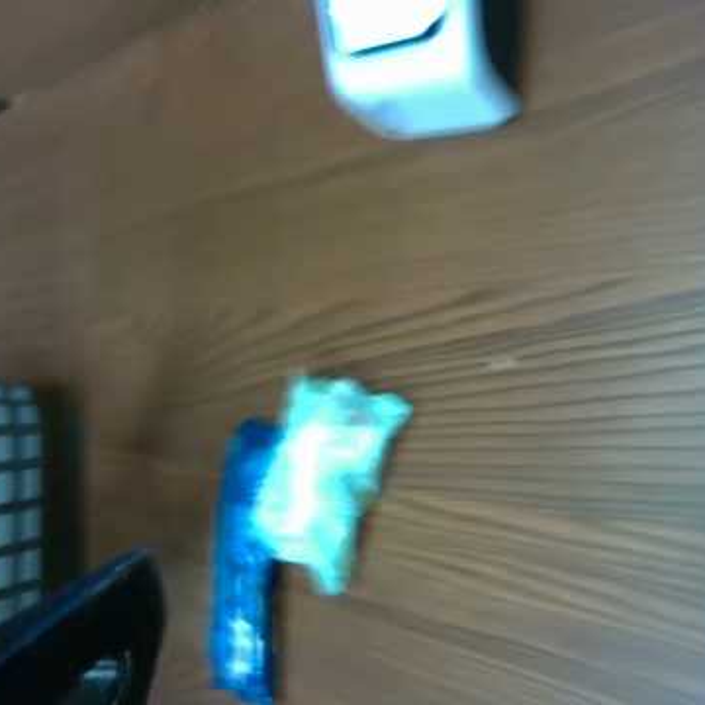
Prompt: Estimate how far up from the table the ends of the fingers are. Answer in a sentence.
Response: The tool tip's height over the table is 230 millimeters.

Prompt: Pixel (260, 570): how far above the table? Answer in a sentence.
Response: Measured up from the table, pixel (260, 570) is at 23 millimeters.

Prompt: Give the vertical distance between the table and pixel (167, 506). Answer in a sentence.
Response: Pixel (167, 506) is 0 millimeters above the table.

